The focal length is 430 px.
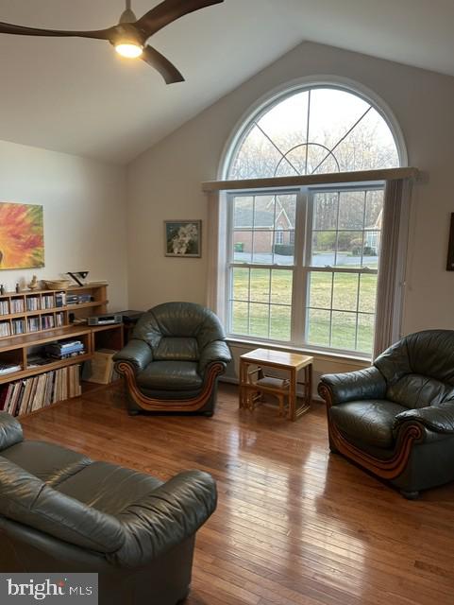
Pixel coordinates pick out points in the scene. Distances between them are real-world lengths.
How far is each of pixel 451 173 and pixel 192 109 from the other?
9.19 ft

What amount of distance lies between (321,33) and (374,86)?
69 centimetres

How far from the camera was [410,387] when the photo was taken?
344cm

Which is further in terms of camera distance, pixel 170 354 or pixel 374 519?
pixel 170 354

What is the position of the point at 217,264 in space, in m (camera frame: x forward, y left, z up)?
(5.00, 0.11, 0.44)

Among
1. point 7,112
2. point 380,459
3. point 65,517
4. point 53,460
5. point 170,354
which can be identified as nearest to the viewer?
point 65,517

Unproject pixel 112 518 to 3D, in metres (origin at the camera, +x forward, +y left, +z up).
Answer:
(1.57, 0.42, -0.79)

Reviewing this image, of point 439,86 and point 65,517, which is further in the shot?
point 439,86

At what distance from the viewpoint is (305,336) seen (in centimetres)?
479

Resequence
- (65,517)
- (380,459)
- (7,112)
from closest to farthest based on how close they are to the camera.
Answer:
(65,517) → (380,459) → (7,112)

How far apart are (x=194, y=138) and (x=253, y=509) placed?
4049mm

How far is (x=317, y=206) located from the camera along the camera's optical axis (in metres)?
4.55

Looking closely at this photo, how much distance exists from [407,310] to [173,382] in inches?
91.5

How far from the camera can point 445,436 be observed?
112 inches

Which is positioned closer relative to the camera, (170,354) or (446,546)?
(446,546)

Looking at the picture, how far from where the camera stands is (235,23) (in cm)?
361

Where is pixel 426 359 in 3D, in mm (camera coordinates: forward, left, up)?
(3473, -1609, -461)

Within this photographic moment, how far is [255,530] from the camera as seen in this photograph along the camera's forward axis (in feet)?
8.26

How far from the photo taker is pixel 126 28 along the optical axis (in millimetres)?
2020

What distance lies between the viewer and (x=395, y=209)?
3.94 meters

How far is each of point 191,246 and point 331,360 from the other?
2141 millimetres

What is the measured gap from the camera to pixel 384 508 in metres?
2.77

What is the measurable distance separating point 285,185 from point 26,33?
2852 millimetres
